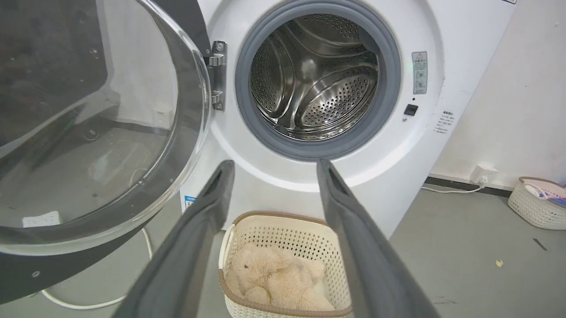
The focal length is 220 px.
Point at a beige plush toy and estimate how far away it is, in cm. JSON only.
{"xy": [276, 278], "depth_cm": 47.2}
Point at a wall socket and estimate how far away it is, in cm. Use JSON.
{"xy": [484, 172], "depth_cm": 102.4}
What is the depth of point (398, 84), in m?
0.424
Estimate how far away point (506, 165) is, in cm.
102.7
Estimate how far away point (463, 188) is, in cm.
109.3
